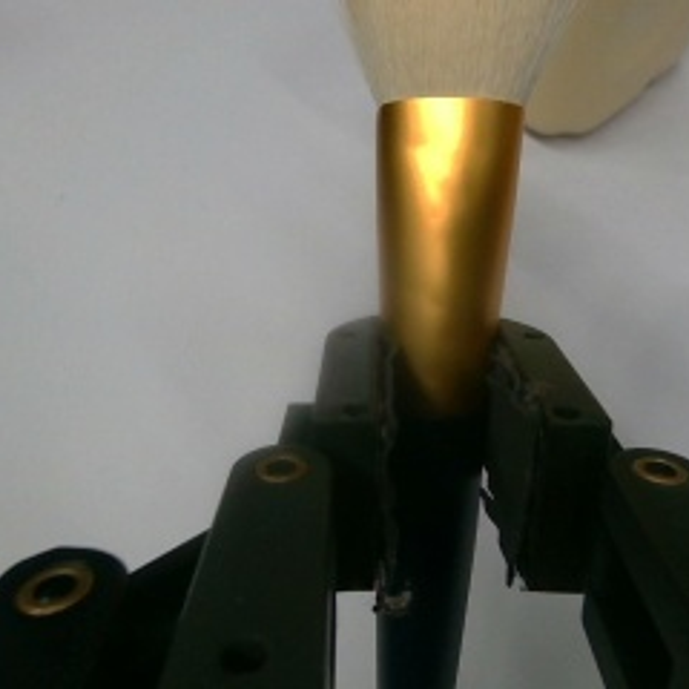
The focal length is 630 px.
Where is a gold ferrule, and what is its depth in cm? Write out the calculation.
Position in the image: (446, 136)
Edge pixels: (449, 99), (449, 414)
Span in pixels = 414 - 99 = 315 px
Real span ≈ 4.3 cm
Distance = focal length · real span / span in pixels = 630 · 4.3 / 315 = 8.6 cm
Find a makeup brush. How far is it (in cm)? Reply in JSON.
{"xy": [452, 53], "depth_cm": 7.7}
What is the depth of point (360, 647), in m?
0.173
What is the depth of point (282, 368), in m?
0.214
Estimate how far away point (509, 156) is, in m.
0.083
